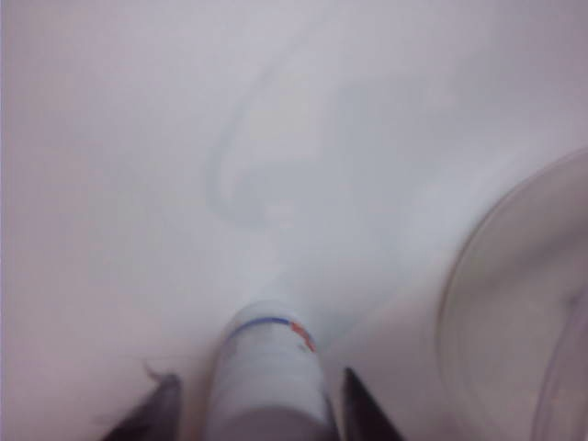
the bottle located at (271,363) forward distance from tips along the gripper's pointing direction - 0.7cm.
